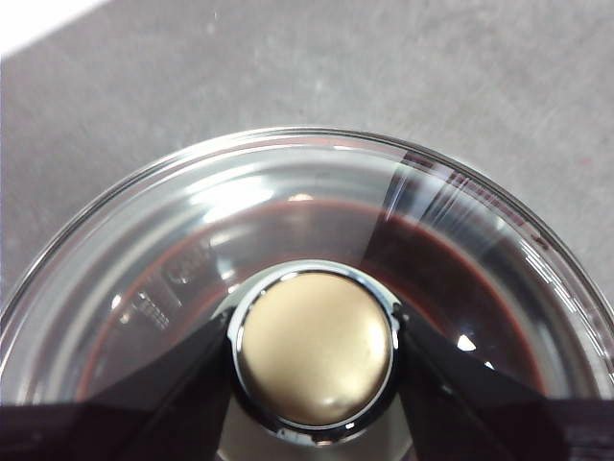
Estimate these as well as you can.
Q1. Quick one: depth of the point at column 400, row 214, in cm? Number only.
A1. 21.2

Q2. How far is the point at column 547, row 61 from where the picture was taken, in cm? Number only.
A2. 47.2

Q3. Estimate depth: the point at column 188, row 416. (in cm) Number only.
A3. 8.8

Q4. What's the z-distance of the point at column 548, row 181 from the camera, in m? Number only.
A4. 0.399

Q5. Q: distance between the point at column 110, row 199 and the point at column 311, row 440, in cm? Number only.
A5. 14.1

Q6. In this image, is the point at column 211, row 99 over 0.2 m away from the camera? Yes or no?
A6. Yes.

